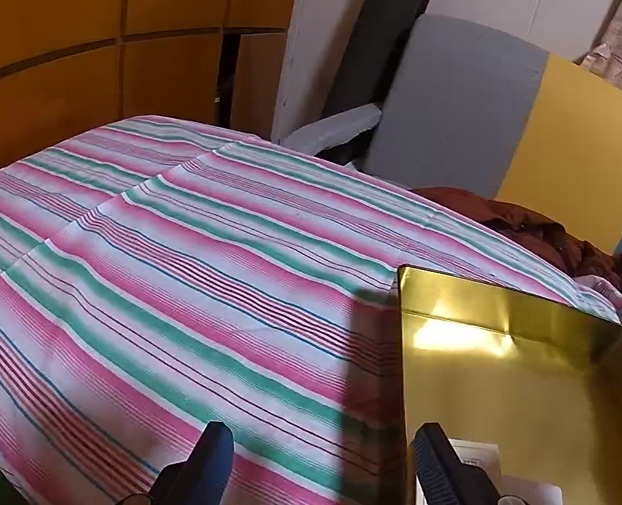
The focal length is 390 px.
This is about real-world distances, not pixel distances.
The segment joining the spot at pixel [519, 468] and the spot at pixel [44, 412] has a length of 13 in.
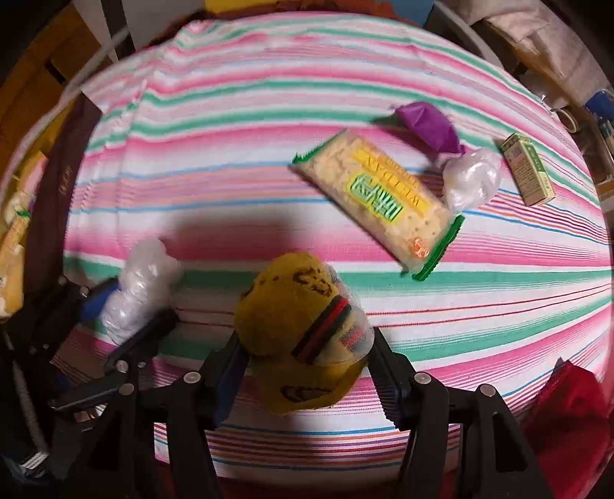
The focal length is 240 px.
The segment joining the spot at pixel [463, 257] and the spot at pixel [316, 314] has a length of 5 in.
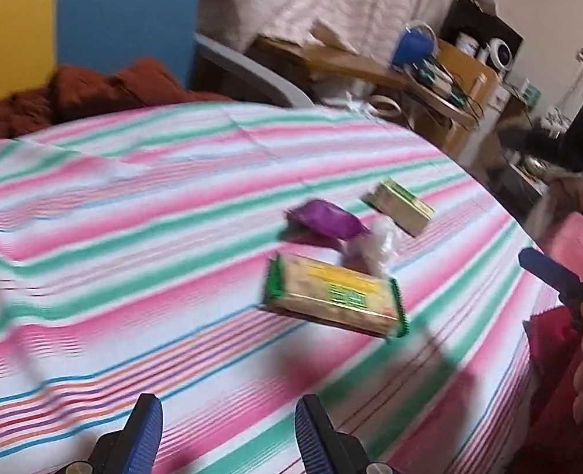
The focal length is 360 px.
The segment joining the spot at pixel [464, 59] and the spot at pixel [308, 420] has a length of 89 in.
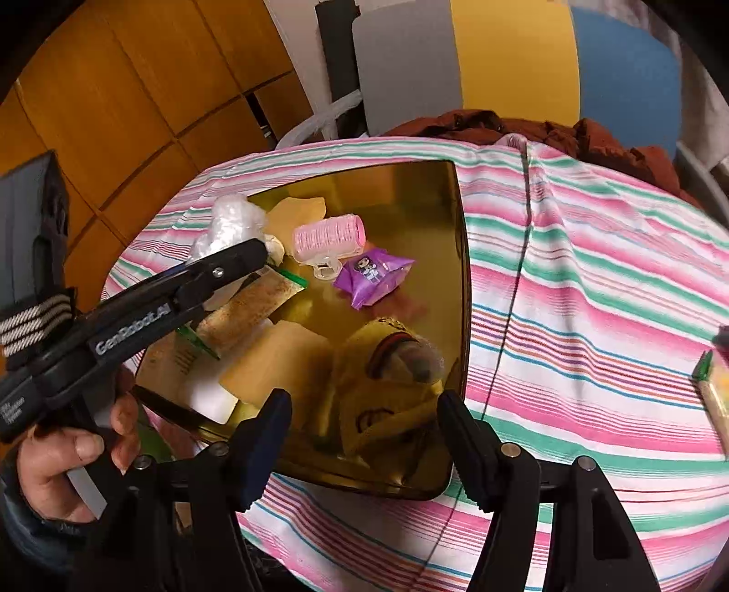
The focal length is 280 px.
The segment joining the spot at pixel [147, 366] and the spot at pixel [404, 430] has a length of 9 in.
